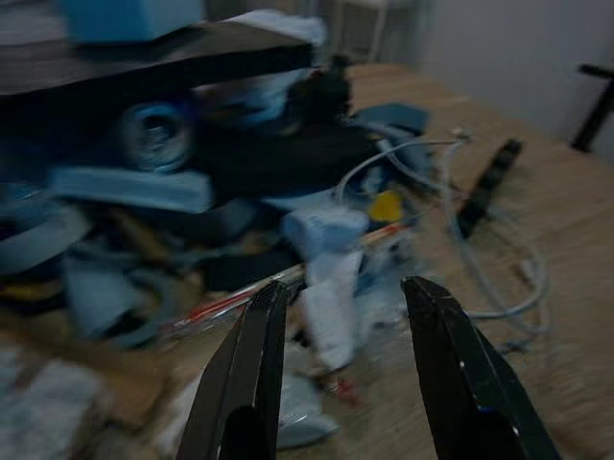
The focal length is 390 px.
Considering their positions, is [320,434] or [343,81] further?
[343,81]

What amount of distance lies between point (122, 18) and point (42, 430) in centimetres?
26.4

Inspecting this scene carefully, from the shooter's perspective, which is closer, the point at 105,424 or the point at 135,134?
the point at 105,424

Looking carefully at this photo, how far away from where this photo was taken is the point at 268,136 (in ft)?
1.263

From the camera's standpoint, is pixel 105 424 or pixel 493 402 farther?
pixel 105 424

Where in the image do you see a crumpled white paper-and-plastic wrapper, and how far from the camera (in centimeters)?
(331, 287), 26.0 centimeters

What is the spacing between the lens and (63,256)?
27.2 centimetres

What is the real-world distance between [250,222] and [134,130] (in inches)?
4.32

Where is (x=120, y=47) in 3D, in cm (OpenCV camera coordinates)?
(-14.0, -13.3, 28.6)

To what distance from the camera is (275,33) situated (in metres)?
0.332

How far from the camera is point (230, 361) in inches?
2.93

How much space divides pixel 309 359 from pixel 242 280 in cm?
8.0

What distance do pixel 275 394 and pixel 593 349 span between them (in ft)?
0.967

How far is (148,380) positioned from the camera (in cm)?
22.4

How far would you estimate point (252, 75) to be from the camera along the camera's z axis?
0.298 m

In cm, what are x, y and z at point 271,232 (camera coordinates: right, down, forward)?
(-3.4, 0.3, 33.6)

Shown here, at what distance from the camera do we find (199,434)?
0.061m

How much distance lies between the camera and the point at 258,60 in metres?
0.293
